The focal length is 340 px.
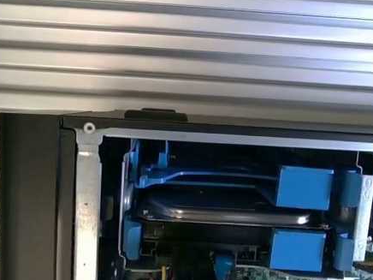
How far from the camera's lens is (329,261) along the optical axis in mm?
177

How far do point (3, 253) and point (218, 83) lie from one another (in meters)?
0.232

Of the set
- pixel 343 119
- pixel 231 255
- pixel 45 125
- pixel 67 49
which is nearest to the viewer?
pixel 45 125

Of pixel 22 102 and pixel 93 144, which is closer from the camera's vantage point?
pixel 93 144

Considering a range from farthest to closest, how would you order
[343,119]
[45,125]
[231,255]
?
[343,119] → [231,255] → [45,125]

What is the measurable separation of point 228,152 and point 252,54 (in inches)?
5.73

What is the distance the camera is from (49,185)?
0.475ft

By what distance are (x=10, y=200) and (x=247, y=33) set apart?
0.831 ft

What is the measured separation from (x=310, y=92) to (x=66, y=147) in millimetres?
256

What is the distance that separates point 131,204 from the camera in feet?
0.577

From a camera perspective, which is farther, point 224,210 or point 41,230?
point 224,210

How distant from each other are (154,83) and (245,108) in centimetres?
9.0

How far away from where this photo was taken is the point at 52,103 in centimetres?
31.0

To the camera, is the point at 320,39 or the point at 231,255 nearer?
the point at 231,255

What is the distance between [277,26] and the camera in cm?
31.9

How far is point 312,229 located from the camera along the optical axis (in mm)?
175

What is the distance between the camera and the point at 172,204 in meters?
0.177

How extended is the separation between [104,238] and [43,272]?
0.031m

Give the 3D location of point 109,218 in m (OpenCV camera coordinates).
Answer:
(-0.037, 0.037, 0.158)

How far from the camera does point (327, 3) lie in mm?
321

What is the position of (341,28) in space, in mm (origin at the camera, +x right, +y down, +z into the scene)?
(146, -106, 325)

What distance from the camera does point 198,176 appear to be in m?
0.192

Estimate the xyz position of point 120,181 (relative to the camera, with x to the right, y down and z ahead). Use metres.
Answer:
(-0.032, 0.020, 0.163)
